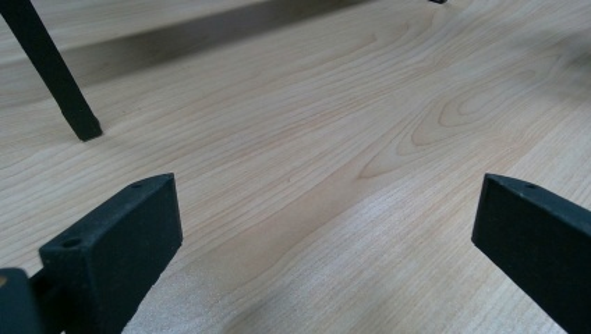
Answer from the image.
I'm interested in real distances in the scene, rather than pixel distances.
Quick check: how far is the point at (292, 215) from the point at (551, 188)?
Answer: 101 mm
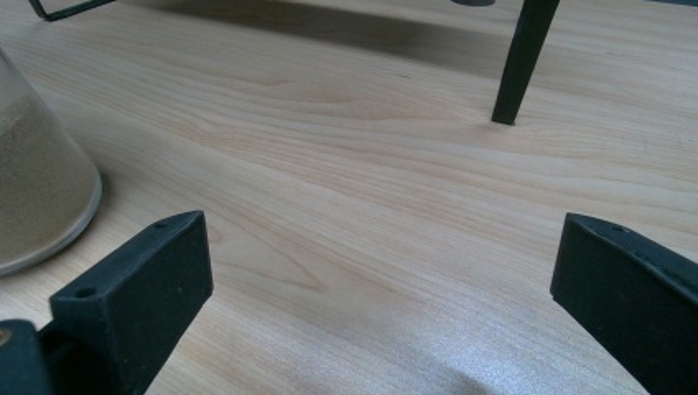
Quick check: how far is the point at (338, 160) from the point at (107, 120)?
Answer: 107 mm
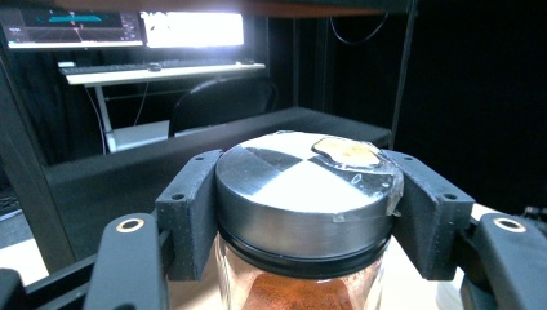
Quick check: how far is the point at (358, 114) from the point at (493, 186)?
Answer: 664 mm
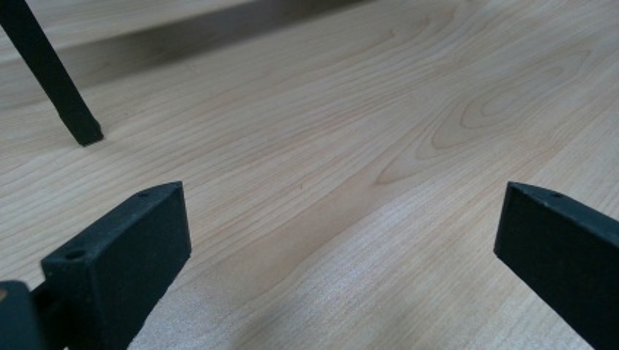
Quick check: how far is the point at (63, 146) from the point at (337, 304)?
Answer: 124 mm
